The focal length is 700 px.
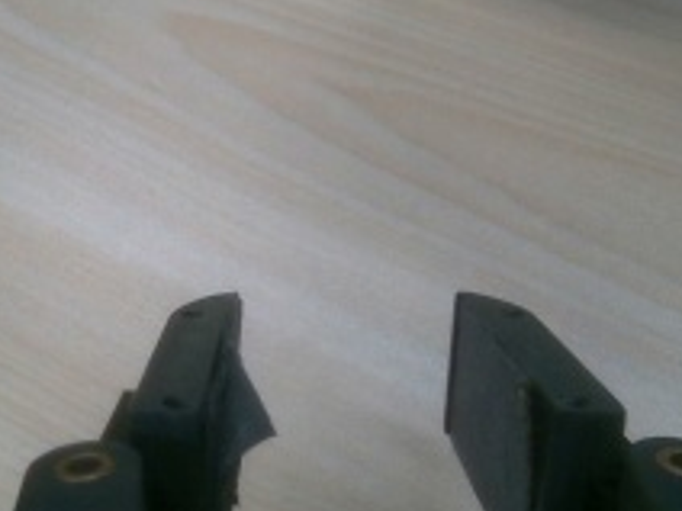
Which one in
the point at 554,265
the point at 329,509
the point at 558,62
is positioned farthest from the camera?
the point at 558,62

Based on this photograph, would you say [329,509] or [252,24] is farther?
[252,24]

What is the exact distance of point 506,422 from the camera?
0.270 ft

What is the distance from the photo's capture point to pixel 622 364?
0.473 ft

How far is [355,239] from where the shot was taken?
0.16 m

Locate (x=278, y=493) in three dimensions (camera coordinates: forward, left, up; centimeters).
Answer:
(13.5, 1.3, -4.7)

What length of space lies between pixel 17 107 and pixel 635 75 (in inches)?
5.94

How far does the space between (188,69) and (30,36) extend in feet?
0.15

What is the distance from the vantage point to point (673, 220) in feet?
0.52

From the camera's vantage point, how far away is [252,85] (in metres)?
0.17

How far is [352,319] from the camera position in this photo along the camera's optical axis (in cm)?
14.9

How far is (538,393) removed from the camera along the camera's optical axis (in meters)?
0.08

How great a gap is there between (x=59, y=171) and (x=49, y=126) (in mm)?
14

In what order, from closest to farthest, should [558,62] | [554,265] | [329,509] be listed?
[329,509] → [554,265] → [558,62]

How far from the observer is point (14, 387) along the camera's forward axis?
0.474 ft

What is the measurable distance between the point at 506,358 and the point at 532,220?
0.08 m

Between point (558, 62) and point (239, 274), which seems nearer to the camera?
point (239, 274)

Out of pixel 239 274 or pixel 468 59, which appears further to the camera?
pixel 468 59

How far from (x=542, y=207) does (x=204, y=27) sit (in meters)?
0.10

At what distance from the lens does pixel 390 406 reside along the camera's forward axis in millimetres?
142

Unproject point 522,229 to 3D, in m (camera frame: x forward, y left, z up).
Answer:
(0.158, -0.039, 0.005)

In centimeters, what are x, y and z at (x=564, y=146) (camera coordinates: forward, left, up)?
(16.6, -5.0, 2.5)
